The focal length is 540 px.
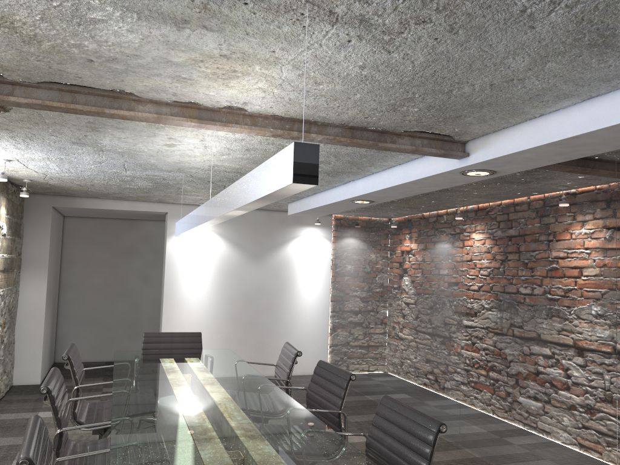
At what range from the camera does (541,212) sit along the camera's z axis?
3689 millimetres

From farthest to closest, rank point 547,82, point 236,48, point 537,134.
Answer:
point 537,134 → point 547,82 → point 236,48

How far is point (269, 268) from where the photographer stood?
7.00 m

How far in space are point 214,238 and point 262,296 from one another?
97 centimetres

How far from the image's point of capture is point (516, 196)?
3929 mm

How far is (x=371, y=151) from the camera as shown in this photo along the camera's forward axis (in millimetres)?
3379

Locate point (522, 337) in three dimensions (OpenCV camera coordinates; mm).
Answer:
(1500, 743, 3795)

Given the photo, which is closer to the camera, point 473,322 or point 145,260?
point 473,322

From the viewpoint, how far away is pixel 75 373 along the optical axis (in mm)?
3258

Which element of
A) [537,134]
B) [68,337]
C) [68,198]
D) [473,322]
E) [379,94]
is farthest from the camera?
[68,337]

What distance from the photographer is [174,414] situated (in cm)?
248

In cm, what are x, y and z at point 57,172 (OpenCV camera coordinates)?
(-216, -51, 458)

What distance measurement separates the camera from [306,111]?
2.55 metres

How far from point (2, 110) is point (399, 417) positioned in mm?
2459

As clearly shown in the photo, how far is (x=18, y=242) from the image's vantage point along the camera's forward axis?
5.76m

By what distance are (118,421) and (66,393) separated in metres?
0.67

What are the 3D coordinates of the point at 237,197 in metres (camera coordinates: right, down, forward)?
(-0.29, -0.14, 2.10)

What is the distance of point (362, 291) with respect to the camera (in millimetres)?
6291

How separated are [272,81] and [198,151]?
1.50 m

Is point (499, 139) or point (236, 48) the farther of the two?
point (499, 139)

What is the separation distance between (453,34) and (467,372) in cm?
331

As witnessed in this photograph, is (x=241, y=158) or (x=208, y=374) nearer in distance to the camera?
(x=208, y=374)

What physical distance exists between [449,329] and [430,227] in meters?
0.96
